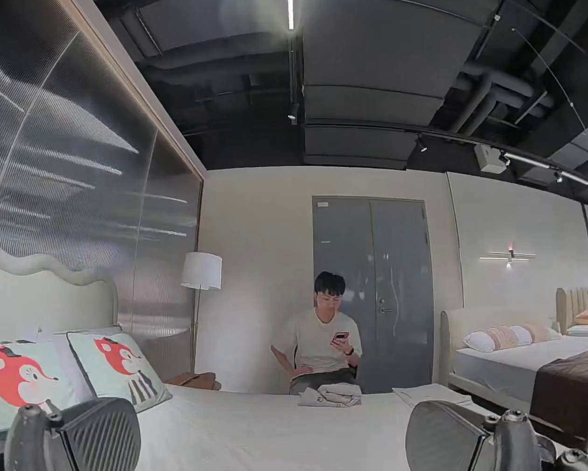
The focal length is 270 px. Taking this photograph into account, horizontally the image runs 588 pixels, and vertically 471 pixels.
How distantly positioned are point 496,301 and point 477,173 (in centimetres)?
187.4

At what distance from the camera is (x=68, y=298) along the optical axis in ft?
3.23

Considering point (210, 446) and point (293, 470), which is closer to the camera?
point (293, 470)

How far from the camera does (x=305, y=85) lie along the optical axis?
211.0 centimetres

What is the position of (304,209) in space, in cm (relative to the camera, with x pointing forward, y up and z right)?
(319.3, 31.6, 13.2)

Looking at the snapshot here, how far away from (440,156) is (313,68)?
247.3 centimetres

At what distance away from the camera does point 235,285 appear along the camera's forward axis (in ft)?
9.59

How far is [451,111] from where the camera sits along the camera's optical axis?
3.20m

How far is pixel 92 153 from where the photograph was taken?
131.3 cm

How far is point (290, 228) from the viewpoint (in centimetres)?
312.4

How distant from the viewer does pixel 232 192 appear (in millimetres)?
3286

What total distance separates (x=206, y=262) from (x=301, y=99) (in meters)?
1.78

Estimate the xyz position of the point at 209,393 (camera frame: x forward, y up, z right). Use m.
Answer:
(1.150, -0.800, -0.432)

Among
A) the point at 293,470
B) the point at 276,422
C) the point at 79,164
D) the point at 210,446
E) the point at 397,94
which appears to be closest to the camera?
the point at 293,470

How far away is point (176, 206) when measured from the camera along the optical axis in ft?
8.51

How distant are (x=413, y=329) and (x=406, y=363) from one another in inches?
16.21

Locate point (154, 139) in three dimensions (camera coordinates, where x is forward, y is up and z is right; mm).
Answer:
(2133, 923, -1237)

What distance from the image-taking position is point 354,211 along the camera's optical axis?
3.18m

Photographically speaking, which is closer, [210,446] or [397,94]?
[210,446]

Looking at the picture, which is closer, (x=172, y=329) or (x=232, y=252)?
(x=172, y=329)

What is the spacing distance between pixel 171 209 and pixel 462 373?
11.267 feet

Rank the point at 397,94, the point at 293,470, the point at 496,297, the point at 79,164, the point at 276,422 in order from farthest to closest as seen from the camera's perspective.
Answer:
1. the point at 496,297
2. the point at 397,94
3. the point at 79,164
4. the point at 276,422
5. the point at 293,470

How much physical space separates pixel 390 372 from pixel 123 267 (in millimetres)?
2858
